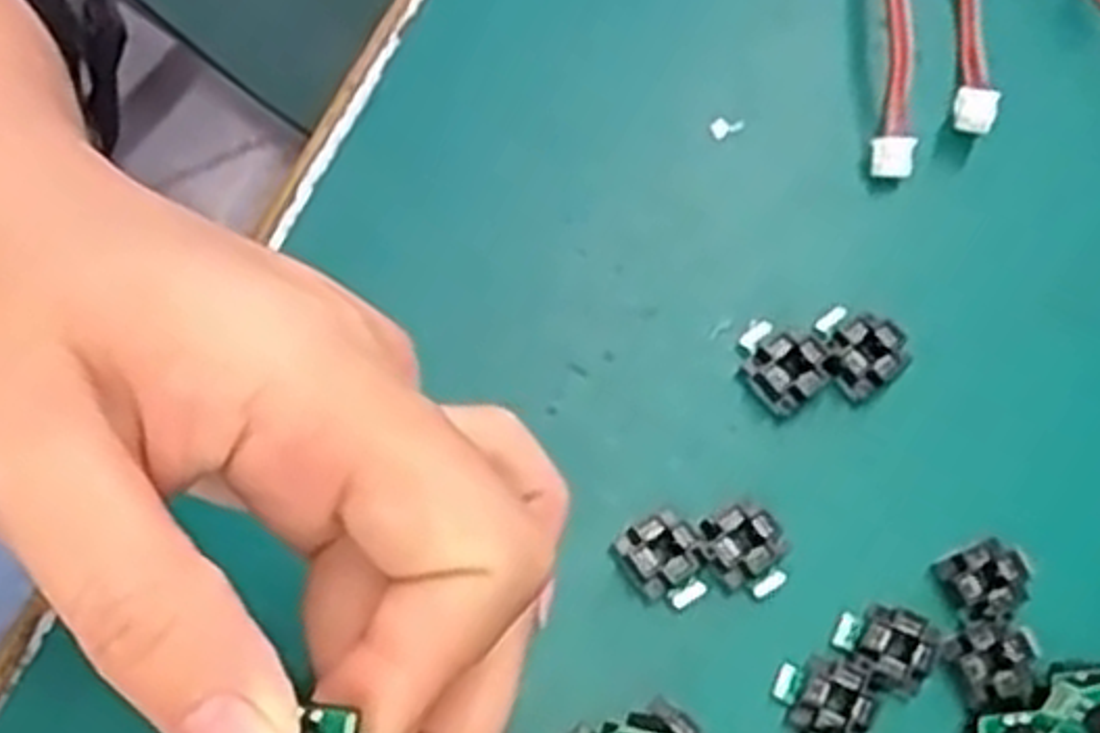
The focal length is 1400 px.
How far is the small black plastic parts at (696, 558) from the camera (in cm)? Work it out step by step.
Edge pixels: (617, 568), (785, 544)
True size ≈ 3.3 cm
Size in pixels = √((785 − 617)² + (568 − 544)²) = 170 px
Distance from the camera = focal length × true size / size in pixels = 1400 × 3.3 / 170 = 27.2 cm
